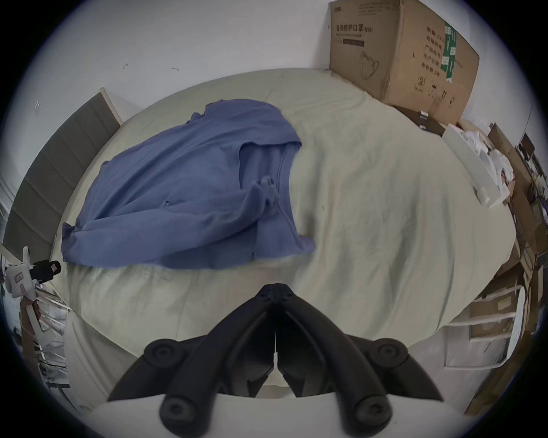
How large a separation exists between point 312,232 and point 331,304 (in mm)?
78

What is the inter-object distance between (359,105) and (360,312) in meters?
0.48

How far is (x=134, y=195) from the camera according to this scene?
228 mm

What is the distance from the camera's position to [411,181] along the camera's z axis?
20.2cm

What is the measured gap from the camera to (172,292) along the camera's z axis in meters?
0.15

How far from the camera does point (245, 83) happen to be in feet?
1.65

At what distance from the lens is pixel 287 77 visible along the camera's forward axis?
50.5cm

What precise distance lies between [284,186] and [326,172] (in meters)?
0.07

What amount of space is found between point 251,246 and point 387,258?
0.15 metres

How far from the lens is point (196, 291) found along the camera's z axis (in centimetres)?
15.4

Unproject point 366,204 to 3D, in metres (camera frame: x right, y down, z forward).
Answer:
(0.120, -0.020, 0.187)

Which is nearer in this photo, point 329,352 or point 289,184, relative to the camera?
point 329,352

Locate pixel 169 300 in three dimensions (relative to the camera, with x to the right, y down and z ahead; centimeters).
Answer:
(-12.2, 9.5, 14.9)

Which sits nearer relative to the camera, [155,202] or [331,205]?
[331,205]

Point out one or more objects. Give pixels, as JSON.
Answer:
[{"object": "cardboard box", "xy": [399, 50]}]

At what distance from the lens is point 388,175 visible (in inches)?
8.24

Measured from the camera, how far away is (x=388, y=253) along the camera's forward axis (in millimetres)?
153

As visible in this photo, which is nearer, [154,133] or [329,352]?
[329,352]
